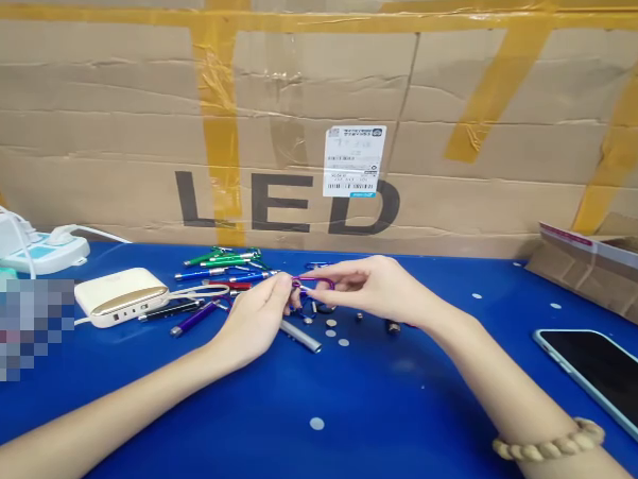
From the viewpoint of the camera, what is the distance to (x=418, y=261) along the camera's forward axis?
1.819 ft

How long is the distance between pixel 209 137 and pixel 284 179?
0.125 meters

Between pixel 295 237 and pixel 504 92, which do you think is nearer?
pixel 504 92

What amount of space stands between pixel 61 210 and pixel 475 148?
0.623 metres

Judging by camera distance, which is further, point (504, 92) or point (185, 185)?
point (185, 185)

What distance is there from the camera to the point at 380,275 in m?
0.301

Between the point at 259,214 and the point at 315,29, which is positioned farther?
the point at 259,214

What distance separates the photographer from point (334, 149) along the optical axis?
17.43 inches

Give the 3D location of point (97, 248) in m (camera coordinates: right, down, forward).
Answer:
(-0.365, 0.018, 0.516)

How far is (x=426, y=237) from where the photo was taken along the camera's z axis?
538 mm

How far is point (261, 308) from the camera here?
0.295m

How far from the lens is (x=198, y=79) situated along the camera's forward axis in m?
0.378

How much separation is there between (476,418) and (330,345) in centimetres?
13.6

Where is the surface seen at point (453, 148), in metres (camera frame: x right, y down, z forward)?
(0.171, -0.157, 0.445)

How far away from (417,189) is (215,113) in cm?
30.5

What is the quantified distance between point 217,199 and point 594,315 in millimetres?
526

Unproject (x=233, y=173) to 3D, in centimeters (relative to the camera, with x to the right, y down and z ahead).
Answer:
(-12.5, -12.6, 46.7)

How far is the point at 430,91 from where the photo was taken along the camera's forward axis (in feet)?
1.303

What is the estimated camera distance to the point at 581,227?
546 millimetres

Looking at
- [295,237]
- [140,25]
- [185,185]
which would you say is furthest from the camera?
[295,237]

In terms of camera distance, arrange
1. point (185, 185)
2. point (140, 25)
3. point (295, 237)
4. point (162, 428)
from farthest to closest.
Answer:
point (295, 237)
point (185, 185)
point (140, 25)
point (162, 428)

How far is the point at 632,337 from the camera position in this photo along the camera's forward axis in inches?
16.45

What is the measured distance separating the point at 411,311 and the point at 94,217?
50.6 centimetres
